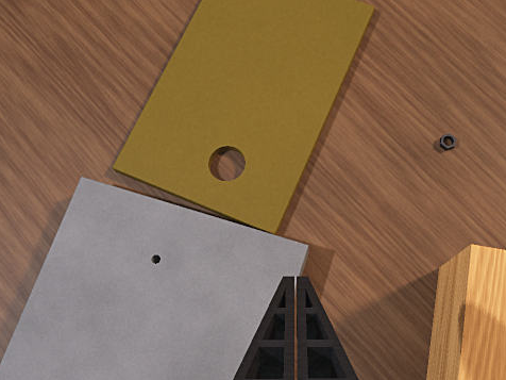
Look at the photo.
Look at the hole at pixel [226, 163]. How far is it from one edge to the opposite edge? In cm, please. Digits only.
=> 2.5
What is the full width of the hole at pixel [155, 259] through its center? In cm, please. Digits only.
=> 0.5
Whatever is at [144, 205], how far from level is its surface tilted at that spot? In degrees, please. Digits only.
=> 0
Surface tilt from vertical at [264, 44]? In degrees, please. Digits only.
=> 90
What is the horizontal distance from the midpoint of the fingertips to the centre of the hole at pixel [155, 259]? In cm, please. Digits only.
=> 9.5
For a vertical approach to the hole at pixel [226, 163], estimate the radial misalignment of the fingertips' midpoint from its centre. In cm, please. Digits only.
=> 11.4
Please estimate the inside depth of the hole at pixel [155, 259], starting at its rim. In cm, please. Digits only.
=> 0.8
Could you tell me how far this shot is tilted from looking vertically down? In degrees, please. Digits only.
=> 18
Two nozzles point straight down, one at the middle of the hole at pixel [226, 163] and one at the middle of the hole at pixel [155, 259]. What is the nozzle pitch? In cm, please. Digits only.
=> 7.7
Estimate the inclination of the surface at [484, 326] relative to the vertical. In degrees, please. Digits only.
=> 90
